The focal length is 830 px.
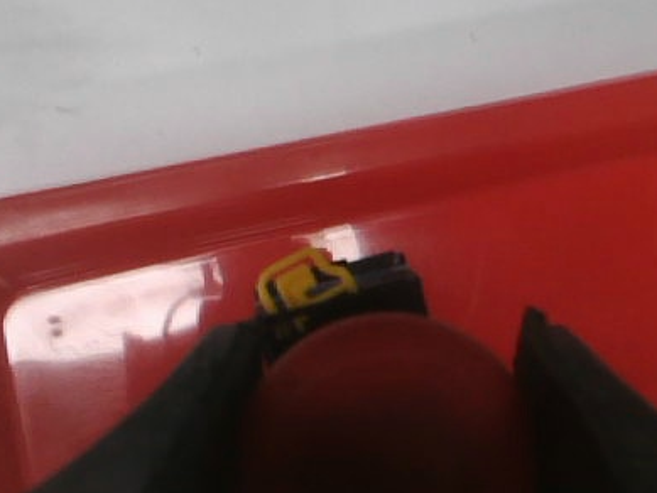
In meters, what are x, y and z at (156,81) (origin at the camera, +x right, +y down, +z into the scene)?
(-0.052, -0.050, 0.253)

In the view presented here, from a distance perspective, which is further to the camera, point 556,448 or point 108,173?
point 108,173

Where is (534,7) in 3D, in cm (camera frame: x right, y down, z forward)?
(6.7, -7.8, 26.3)

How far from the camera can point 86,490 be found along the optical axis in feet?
0.258

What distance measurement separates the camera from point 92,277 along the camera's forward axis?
249 millimetres

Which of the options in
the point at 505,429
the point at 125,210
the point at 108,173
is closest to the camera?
the point at 505,429

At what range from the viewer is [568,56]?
0.263 m

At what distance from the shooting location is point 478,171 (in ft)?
0.795

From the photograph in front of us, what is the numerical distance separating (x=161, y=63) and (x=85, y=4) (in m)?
0.028

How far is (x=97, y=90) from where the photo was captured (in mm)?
251

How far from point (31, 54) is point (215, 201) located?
78mm

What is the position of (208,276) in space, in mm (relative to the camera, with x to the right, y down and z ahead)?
(-36, 9, 252)

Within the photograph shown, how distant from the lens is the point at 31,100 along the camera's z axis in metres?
0.250

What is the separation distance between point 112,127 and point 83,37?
0.028m

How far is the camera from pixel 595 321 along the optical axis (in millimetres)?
265

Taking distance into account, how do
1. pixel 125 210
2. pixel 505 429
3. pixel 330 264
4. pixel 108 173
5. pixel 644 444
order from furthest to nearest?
pixel 108 173, pixel 125 210, pixel 330 264, pixel 505 429, pixel 644 444

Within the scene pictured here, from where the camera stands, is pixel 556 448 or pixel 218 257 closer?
pixel 556 448

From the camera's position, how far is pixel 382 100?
0.846 feet

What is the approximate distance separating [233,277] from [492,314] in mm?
82

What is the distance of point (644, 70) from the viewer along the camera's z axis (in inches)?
10.41

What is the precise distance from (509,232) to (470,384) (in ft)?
0.544

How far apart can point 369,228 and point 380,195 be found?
0.018 meters

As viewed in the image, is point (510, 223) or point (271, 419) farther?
point (510, 223)
